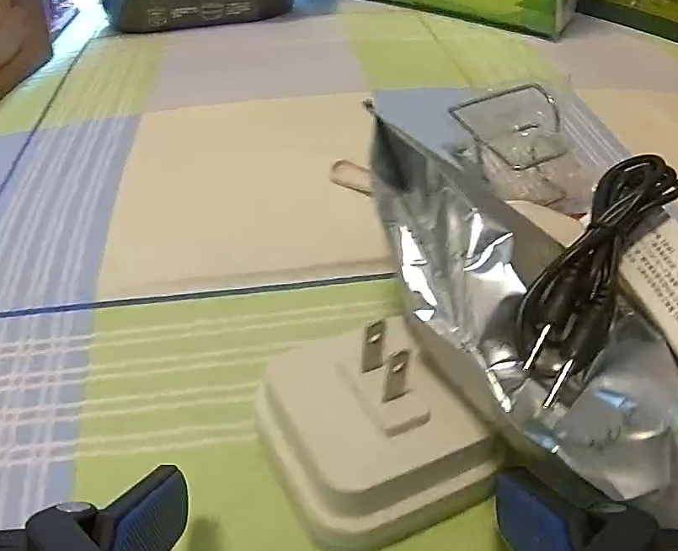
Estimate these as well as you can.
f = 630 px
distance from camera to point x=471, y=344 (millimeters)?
162 millimeters
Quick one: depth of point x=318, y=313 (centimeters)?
24.0 centimeters
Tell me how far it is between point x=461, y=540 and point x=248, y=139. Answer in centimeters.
24.8 centimeters
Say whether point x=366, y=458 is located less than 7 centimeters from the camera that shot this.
No
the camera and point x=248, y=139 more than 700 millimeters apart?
No
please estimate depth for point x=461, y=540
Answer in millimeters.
166 millimeters
